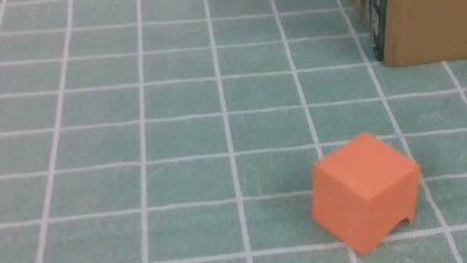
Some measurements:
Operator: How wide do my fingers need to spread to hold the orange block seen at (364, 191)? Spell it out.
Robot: fifty-one millimetres
